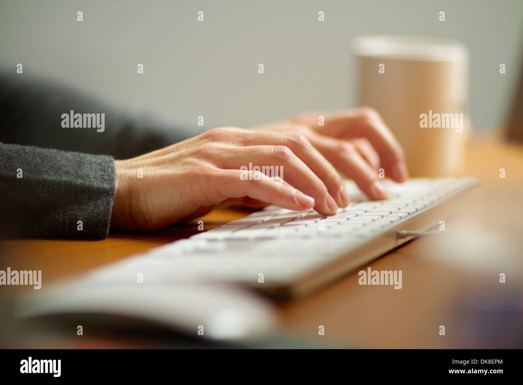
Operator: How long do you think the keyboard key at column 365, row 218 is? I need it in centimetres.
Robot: 1.8 centimeters
